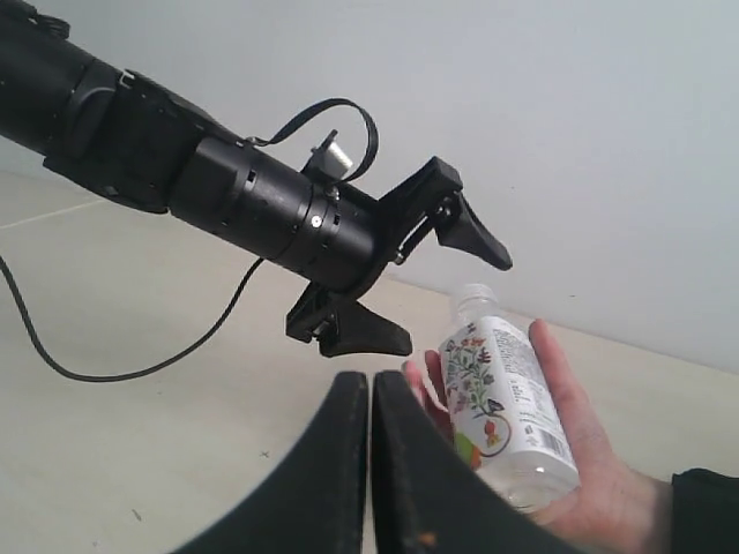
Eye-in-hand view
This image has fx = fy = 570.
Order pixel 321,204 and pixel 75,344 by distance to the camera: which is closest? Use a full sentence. In this photo, of pixel 321,204 and pixel 75,344, the one closer to the camera is pixel 321,204.
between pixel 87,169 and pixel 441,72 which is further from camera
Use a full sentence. Of pixel 87,169 and pixel 441,72, the one with the larger depth is pixel 441,72.
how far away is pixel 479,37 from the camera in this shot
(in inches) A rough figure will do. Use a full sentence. From where the picture was taken, pixel 479,37 is about 25 inches away.
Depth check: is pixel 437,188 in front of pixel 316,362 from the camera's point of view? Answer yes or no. yes
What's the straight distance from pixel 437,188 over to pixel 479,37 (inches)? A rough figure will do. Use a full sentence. From pixel 437,188 to pixel 479,37 it is 14 inches.
